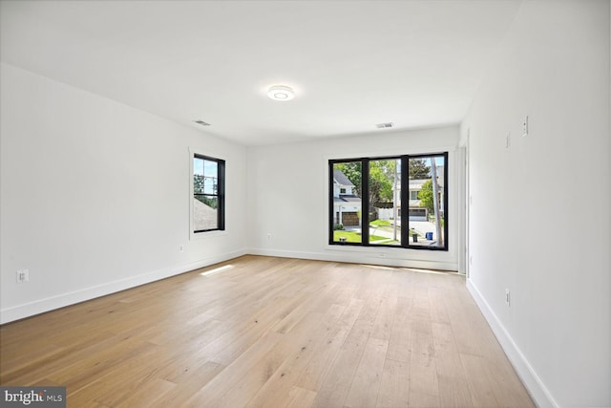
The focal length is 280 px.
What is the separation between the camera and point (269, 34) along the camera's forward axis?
2.28 meters

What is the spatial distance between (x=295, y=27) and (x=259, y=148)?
174 inches

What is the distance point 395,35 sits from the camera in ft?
7.50

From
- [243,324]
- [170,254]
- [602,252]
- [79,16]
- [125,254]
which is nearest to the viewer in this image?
[602,252]

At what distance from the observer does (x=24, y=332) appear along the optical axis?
2545 mm

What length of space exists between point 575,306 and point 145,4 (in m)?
3.00

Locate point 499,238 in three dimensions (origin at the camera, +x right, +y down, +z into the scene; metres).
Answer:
(1.67, 0.30, 2.45)

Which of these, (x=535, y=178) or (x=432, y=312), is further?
(x=432, y=312)

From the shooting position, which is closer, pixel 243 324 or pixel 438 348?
pixel 438 348

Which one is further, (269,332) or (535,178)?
(269,332)

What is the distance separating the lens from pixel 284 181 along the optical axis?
6242mm

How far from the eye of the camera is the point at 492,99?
269 cm

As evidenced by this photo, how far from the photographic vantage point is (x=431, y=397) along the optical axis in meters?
1.68

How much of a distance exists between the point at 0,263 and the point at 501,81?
483 cm

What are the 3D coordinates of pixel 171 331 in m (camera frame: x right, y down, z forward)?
(-1.22, 1.15, 2.58)

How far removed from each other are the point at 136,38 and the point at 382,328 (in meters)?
3.28

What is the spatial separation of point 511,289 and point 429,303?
1.28 metres

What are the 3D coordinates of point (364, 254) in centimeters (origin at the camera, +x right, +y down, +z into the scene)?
(114, 99, 554)

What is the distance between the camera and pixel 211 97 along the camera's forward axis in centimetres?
360

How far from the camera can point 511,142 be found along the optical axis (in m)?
2.14

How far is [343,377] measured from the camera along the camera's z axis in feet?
6.15

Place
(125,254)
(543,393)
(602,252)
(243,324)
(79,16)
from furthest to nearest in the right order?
(125,254) → (243,324) → (79,16) → (543,393) → (602,252)

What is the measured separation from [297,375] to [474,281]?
272cm
